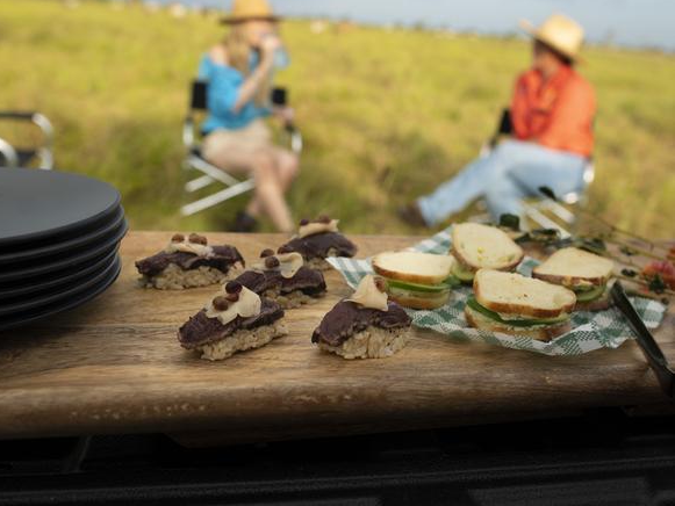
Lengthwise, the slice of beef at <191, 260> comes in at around 97 mm.
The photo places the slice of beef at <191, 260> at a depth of 981 mm.
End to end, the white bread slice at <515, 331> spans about 89 mm.
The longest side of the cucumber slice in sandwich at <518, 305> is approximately 85 mm.
